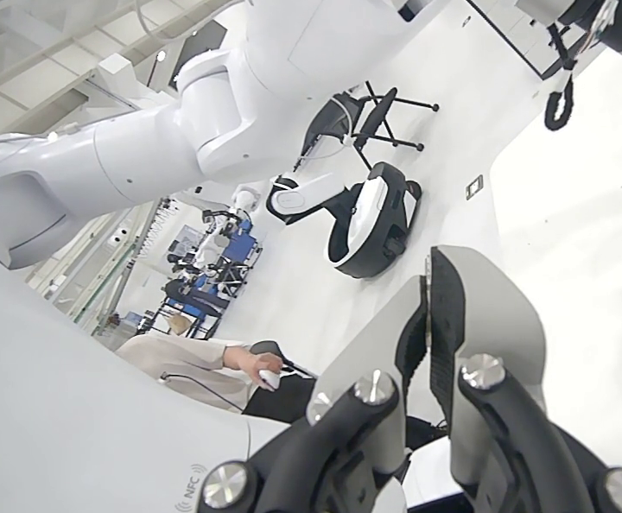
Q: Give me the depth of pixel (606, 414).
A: 24.4 cm or so.
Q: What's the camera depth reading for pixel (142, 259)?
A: It's roughly 454.8 cm from the lens.
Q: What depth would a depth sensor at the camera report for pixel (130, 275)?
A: I'd estimate 453.7 cm.
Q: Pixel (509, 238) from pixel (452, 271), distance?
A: They're about 39.2 cm apart.
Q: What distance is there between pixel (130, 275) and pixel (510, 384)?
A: Just about 481.0 cm.
